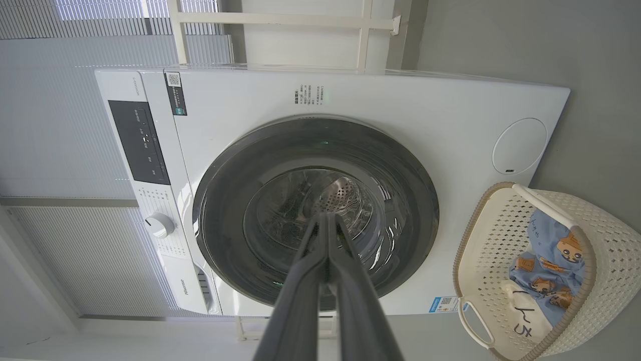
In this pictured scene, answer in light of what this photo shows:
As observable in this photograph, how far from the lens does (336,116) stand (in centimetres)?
40.6

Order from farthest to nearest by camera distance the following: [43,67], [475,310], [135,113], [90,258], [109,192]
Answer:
[90,258] → [109,192] → [43,67] → [475,310] → [135,113]

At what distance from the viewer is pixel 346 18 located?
1.036 metres

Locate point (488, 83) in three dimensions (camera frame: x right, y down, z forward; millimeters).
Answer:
(272, -151, 390)

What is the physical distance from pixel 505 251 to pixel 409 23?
2.949 feet

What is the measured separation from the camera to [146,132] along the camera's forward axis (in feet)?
1.332

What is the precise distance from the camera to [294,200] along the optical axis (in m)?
0.535

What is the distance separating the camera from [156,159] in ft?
1.410

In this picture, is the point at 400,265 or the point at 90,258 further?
the point at 90,258

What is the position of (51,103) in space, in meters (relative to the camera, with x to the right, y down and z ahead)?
(-1.310, -0.365, 1.150)

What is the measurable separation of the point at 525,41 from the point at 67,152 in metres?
1.929

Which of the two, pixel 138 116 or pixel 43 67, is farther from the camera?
pixel 43 67

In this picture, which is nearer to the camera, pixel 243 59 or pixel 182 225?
pixel 182 225

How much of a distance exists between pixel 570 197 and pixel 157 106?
67.3 cm

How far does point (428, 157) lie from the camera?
1.461 ft

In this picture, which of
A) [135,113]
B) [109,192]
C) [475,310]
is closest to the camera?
[135,113]

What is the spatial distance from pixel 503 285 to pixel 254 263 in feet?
1.672

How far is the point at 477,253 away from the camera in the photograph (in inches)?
20.58

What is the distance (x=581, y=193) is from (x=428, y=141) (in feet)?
0.880

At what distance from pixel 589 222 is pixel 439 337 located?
72.4 cm

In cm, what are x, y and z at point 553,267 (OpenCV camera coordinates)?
(39.0, 15.0, 39.4)

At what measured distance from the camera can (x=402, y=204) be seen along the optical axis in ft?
1.496

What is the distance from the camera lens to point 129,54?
42.68 inches
